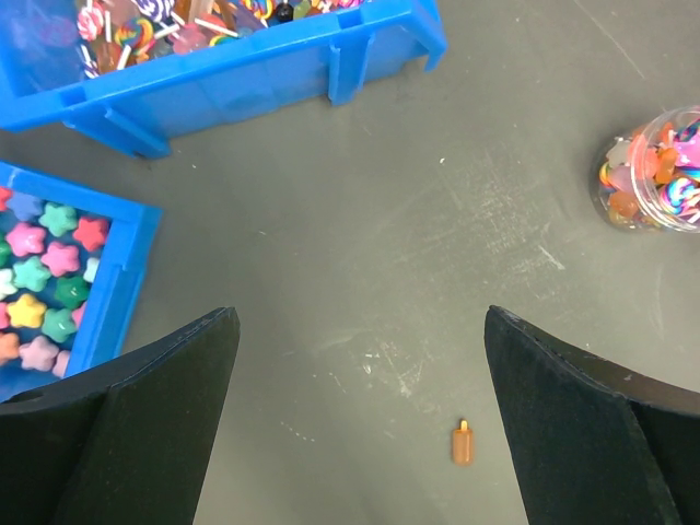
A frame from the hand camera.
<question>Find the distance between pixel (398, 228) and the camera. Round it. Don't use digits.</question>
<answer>thirty-two centimetres</answer>
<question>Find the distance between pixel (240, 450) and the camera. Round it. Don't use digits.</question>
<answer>thirty-two centimetres</answer>
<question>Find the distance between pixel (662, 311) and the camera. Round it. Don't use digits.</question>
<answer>thirty-four centimetres</answer>
